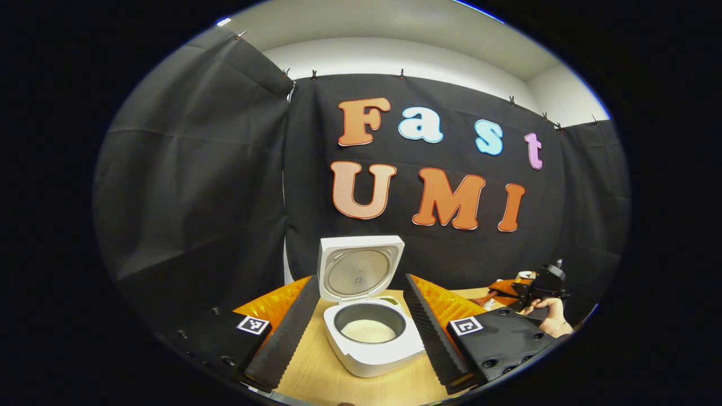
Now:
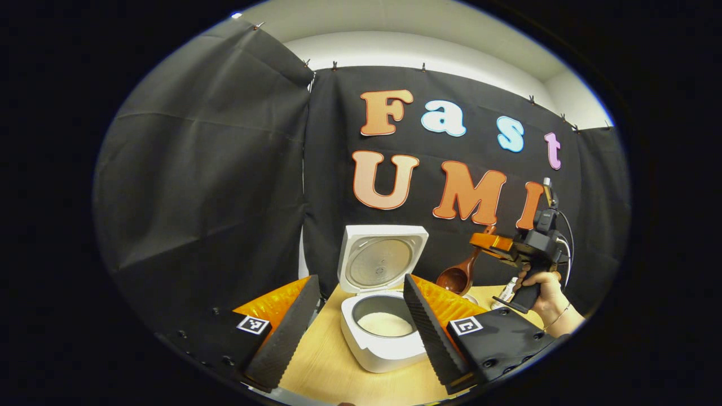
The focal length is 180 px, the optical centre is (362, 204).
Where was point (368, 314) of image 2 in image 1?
[351, 322]
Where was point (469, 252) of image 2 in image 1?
[450, 257]
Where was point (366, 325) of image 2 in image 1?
[349, 333]
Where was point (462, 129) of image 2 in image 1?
[440, 135]
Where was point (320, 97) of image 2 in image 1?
[298, 107]
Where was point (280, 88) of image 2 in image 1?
[258, 100]
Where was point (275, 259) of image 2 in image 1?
[260, 269]
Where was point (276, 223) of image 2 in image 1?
[258, 235]
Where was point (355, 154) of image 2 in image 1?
[333, 165]
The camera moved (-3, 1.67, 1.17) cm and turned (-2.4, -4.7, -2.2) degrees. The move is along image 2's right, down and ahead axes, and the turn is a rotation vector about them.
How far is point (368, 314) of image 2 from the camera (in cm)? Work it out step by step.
Same point in image 1: (351, 322)
Lens distortion: too large to triangulate
Depth ≈ 52.0 cm
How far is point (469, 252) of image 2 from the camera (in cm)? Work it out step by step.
Same point in image 1: (450, 257)
Lens distortion: too large to triangulate
Depth ≈ 81.5 cm
